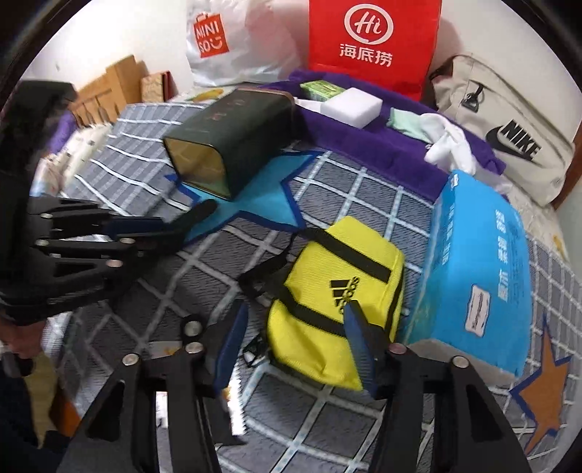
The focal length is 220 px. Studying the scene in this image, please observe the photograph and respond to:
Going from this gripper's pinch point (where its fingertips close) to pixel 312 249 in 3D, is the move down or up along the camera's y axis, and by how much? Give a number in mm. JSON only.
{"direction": "up", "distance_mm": 35}

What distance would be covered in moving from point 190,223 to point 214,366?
0.448 ft

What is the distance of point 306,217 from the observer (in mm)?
186

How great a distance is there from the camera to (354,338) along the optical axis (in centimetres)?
8.6

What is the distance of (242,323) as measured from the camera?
0.093m

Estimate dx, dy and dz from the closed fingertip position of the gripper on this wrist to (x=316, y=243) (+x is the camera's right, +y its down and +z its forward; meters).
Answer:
(0.012, -0.039, 0.015)

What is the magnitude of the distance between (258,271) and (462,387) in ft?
0.454

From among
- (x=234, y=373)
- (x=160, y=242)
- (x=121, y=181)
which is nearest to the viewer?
(x=234, y=373)

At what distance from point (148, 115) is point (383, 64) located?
433 millimetres

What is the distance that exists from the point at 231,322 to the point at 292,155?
195 millimetres

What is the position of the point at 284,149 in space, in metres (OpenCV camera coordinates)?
(-0.012, -0.109, 0.234)

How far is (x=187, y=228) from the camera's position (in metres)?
0.168

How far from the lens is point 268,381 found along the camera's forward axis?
12.0 cm

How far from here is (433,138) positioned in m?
0.234

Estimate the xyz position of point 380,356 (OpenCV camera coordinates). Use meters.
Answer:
(0.029, 0.037, 0.065)

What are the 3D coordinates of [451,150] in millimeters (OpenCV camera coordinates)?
(175, -109, 189)

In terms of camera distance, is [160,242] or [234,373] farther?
[160,242]

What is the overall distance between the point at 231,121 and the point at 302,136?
9.9 centimetres

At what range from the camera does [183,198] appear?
199 mm

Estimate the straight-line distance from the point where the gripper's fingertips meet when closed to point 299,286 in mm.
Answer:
14

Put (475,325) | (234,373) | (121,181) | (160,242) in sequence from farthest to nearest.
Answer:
1. (121,181)
2. (160,242)
3. (234,373)
4. (475,325)

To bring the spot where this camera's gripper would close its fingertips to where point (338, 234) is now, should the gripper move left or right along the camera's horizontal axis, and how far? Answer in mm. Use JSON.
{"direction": "right", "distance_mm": 27}

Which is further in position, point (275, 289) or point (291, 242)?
point (291, 242)

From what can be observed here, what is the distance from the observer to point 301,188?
20.3 cm

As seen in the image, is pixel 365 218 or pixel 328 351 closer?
pixel 328 351

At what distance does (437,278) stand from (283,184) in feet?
0.503

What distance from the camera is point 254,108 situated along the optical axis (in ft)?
0.576
